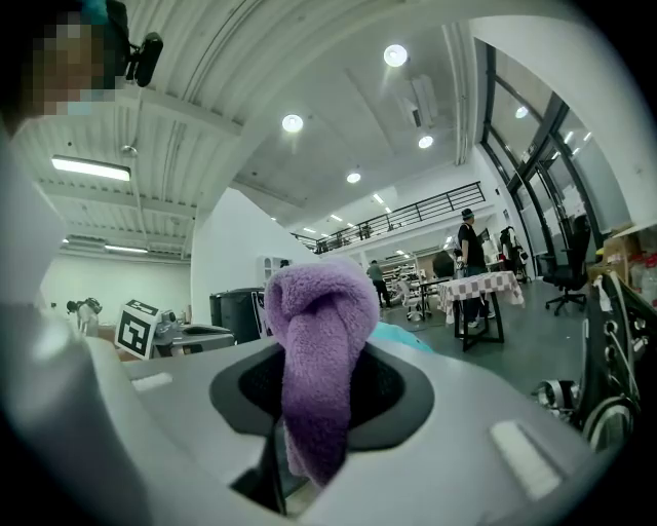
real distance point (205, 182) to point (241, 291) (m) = 1.61
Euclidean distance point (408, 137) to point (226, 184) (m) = 6.31
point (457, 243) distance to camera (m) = 2.01
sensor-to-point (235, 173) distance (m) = 1.57
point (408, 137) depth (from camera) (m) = 4.56
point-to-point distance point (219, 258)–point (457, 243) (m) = 4.28
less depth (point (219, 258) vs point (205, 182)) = point (205, 182)
